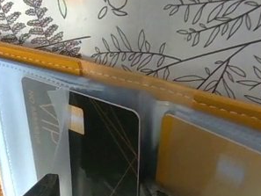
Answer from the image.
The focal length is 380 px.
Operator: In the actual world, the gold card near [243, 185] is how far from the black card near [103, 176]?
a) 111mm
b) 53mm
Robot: b)
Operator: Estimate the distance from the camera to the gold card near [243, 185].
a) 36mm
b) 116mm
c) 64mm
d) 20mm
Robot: b)
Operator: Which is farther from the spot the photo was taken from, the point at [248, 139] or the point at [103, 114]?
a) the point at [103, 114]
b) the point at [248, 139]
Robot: a)
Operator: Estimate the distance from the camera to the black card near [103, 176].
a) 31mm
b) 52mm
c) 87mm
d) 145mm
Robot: d)
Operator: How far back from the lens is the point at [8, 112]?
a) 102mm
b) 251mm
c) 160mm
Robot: c)
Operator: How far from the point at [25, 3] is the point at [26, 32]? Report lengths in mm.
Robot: 11mm.
